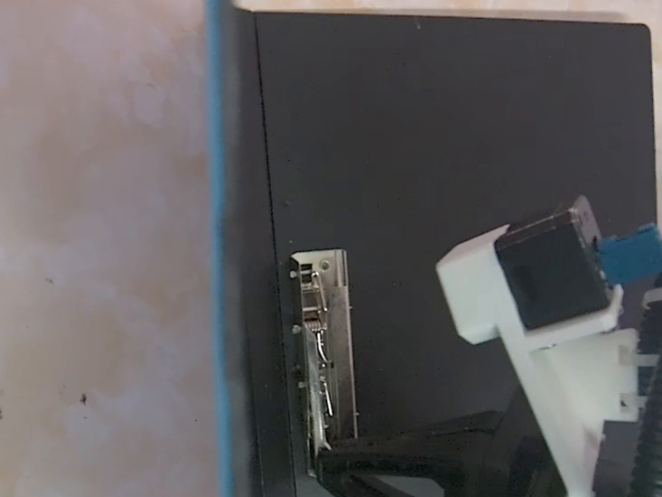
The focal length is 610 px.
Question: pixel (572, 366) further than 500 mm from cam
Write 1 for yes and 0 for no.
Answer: 0

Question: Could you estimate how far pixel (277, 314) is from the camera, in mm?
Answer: 281 mm

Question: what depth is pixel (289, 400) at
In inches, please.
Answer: 11 in

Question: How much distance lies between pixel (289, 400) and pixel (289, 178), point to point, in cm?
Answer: 10 cm

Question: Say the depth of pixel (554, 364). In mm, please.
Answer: 208 mm

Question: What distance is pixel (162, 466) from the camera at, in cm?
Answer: 25 cm

